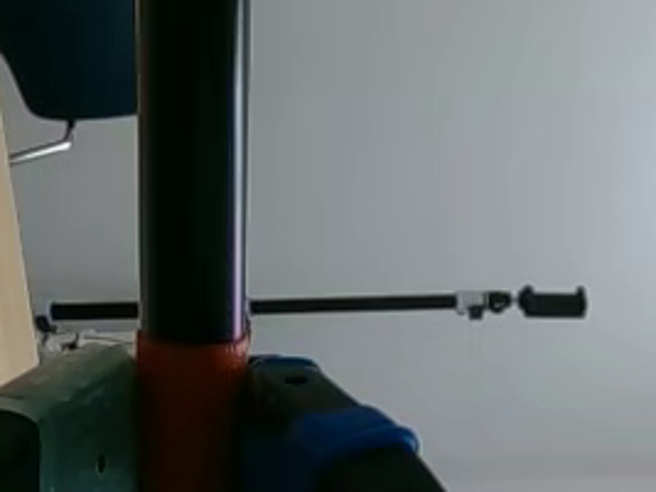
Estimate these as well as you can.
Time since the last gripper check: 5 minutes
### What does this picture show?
A dark upright pole with a reddish-orange lower section stands in front of a thin horizontal black rod and a plain grey background.

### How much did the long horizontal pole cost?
Can't tell from the photo.

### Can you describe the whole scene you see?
A thick, dark, shiny pole with a reddish-orange lower part rises up close to you, with dark, greenish and blue parts around its base. Behind it, a thin black rod with a clamp-like end runs sideways across a plain grey background. A dark rounded object with a metal piece below it is at the upper left, beside a light tan edge.

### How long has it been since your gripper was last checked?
It has been 5 minutes since the last gripper check.

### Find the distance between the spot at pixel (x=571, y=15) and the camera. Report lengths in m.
Approx. 1.50 m.

